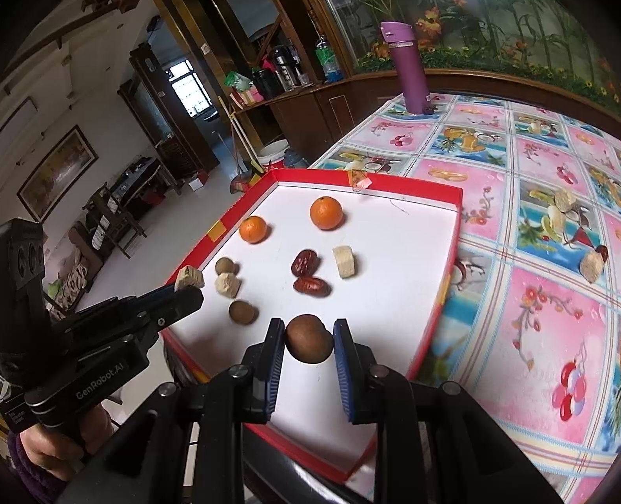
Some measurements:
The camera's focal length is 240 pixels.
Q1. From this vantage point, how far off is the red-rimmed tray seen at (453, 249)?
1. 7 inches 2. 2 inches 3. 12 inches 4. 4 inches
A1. 1

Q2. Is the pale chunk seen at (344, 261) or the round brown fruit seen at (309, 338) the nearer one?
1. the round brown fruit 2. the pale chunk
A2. 1

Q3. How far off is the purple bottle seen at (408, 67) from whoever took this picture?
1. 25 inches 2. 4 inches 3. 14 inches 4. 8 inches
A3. 3

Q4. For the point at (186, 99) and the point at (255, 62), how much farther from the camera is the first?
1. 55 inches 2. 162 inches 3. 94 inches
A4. 3

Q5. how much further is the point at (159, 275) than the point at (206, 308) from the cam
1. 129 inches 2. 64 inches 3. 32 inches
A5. 2

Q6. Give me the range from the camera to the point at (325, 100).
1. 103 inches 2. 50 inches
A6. 2

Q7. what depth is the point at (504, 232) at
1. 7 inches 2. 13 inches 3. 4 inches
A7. 1

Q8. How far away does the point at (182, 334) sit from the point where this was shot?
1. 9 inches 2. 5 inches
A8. 1

